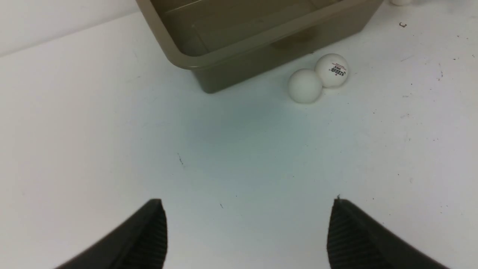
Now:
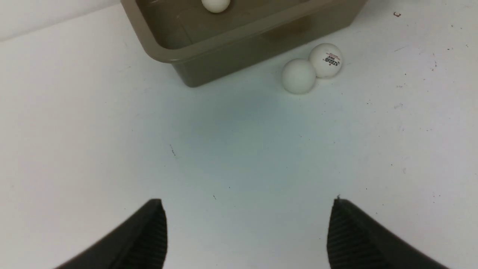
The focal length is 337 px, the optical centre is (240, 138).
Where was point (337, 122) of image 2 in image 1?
[343, 132]
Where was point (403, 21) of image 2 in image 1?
[409, 31]
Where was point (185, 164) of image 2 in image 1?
[192, 172]
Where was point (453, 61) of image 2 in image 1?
[460, 71]
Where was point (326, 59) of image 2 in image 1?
[332, 69]
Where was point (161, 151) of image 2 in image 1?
[169, 159]
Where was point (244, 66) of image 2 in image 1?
[251, 76]
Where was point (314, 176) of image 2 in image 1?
[321, 185]
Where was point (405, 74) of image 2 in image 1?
[412, 84]
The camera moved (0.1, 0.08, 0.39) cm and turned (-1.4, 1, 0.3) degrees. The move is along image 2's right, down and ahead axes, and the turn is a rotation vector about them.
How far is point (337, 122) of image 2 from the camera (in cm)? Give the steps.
Match in image 1: (343, 132)
Lens distortion: small
Without the rotation = (343, 132) rotated by (1.4, -1, -0.3) degrees = (337, 123)
Shift in y = 123 − 122 = 1 px, too small to triangulate
Depth by eye ≈ 38.8 cm
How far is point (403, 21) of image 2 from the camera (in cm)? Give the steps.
Match in image 1: (409, 31)
Lens distortion: small
Without the rotation = (409, 31) rotated by (1.4, -1, -0.3) degrees = (402, 22)
Shift in x = 402 − 403 = -1 px, too small to triangulate
Depth by eye ≈ 46.4 cm
